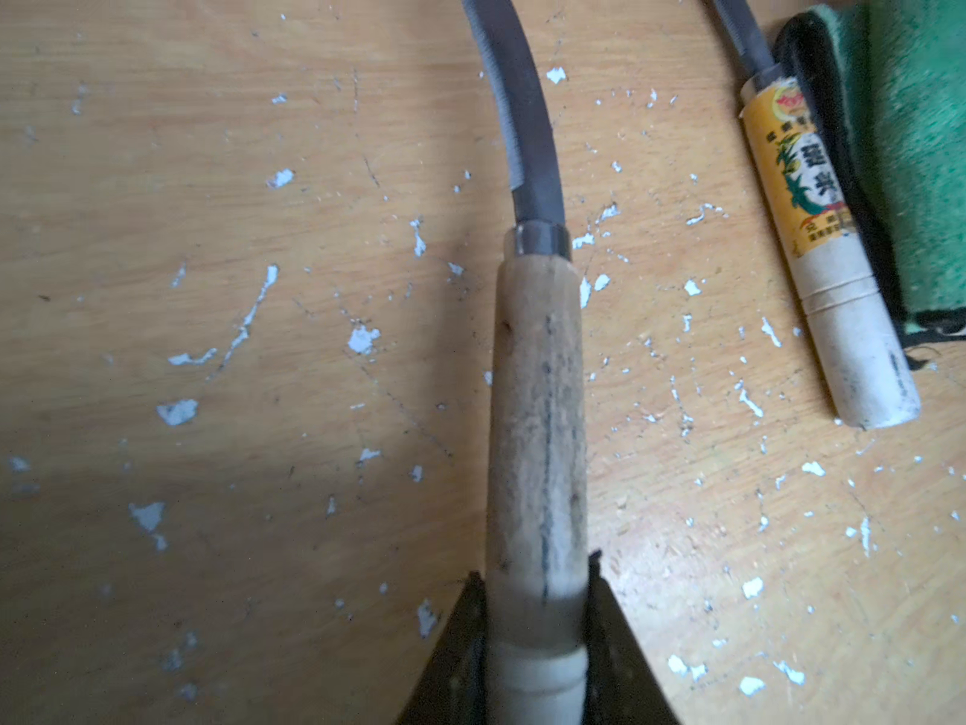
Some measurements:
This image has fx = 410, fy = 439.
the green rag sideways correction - right: 147 millimeters
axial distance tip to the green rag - 104 millimeters
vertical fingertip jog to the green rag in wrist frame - up: 106 millimeters
